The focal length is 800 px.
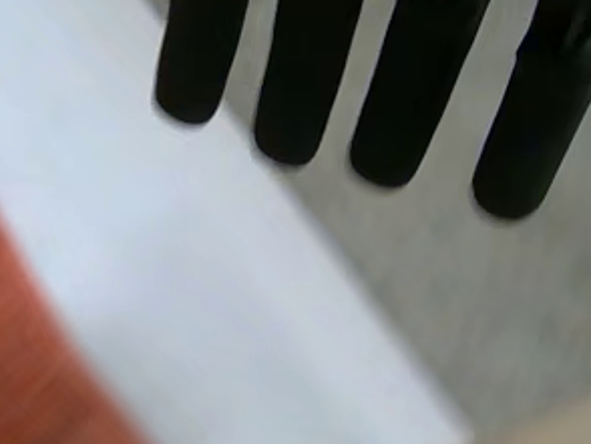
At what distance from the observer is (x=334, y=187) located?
2.253ft

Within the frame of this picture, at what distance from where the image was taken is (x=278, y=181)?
0.690m

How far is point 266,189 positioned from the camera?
0.662 metres

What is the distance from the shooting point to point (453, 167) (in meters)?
0.653

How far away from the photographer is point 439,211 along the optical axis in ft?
2.169

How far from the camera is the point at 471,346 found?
66.5cm

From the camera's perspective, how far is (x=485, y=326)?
659 millimetres

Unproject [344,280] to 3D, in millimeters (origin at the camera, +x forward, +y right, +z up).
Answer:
(671, 40, -50)

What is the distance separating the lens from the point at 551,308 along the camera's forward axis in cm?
64.0

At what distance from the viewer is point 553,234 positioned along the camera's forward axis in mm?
633
